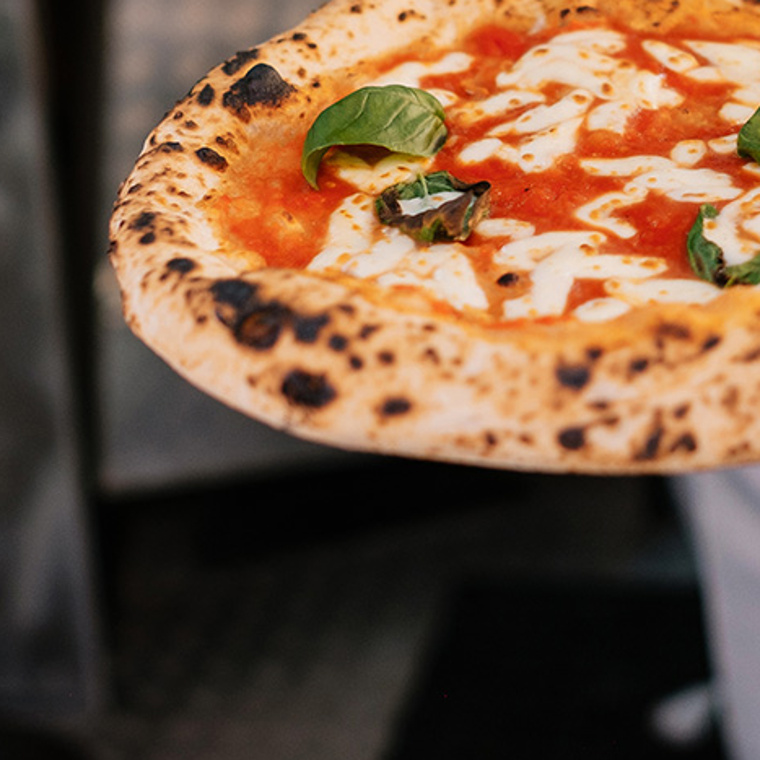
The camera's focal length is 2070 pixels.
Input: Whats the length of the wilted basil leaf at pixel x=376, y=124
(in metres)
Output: 0.046
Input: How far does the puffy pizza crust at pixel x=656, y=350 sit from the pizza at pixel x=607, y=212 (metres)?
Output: 0.081
